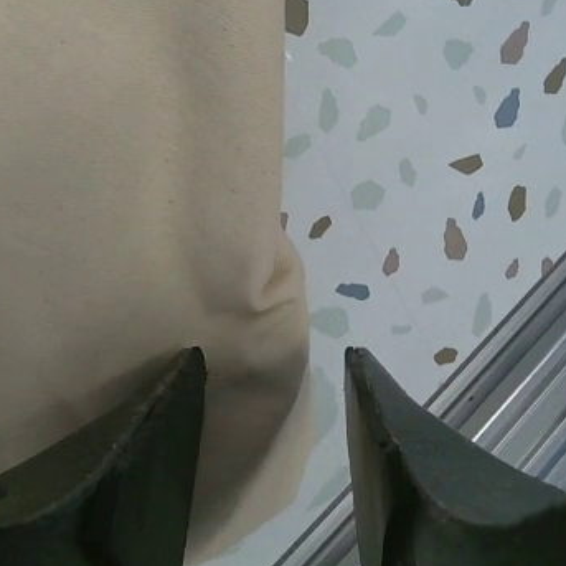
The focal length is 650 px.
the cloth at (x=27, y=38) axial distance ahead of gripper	6 cm
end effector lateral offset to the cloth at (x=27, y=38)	left: 6 cm
